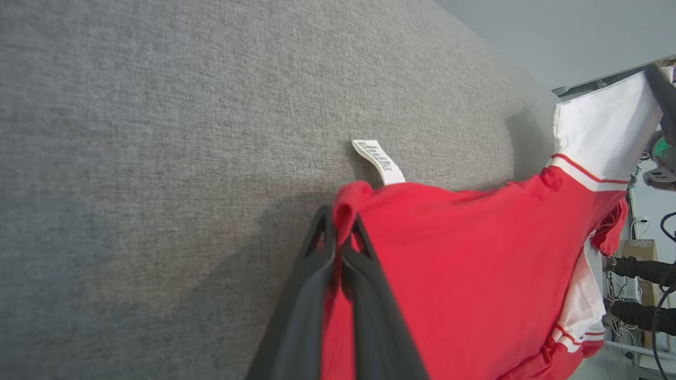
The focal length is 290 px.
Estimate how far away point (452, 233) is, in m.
0.181
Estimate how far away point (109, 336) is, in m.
0.084
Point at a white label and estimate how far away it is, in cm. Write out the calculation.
Pixel: (378, 161)
Endpoints: (361, 139), (397, 183)
Size in pixels = √((397 - 361)² + (183 - 139)²) = 57 px
Real size ≈ 3.1 cm
Depth = focal length × real size / size in pixels = 290 × 3.1 / 57 = 15.8 cm
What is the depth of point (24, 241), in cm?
7.5
